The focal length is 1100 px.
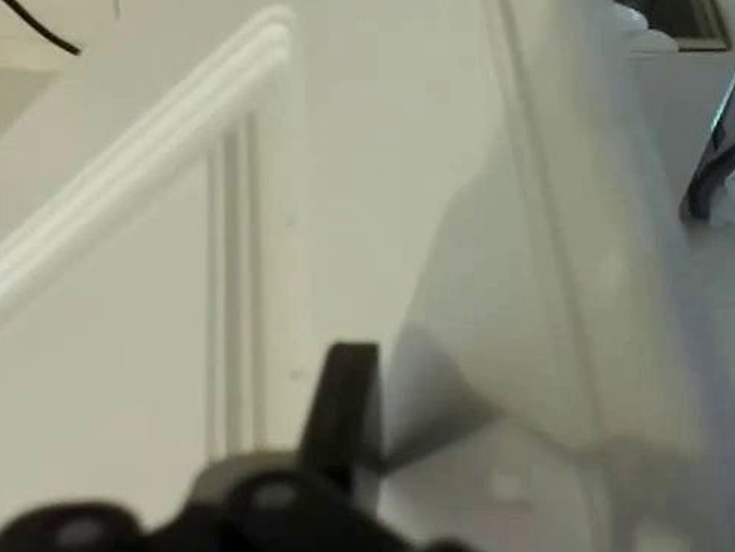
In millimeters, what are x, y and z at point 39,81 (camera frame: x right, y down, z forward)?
(-279, -167, 978)

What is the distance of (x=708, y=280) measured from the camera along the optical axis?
0.986 m

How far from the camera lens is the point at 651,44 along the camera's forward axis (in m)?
0.731

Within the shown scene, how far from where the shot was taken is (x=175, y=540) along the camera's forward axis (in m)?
0.118

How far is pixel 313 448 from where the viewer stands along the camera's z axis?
0.424 ft

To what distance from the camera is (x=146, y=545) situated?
0.116 meters

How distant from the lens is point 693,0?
784 mm

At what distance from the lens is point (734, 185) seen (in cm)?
97.5

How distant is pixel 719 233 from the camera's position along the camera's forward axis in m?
1.025
